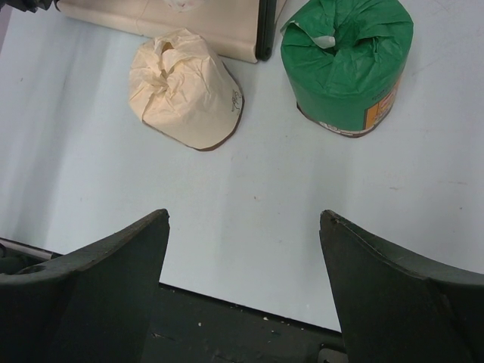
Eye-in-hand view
Could you estimate how far the green roll is from the camera in centimeters?
=> 24.6cm.
How far laterally do the gripper fingers have to travel to be aligned with the green roll in centimeters?
=> Right 8.5cm.
